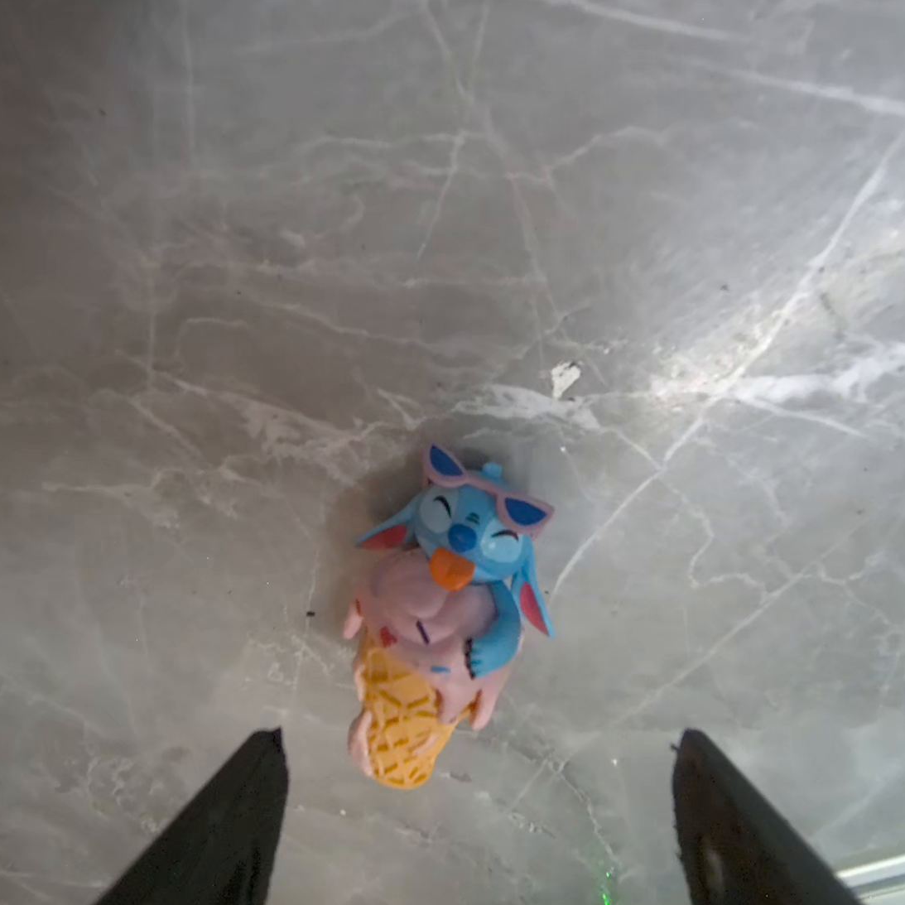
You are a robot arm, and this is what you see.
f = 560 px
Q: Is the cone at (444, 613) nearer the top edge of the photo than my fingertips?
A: yes
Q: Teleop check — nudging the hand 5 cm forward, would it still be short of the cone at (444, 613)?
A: no
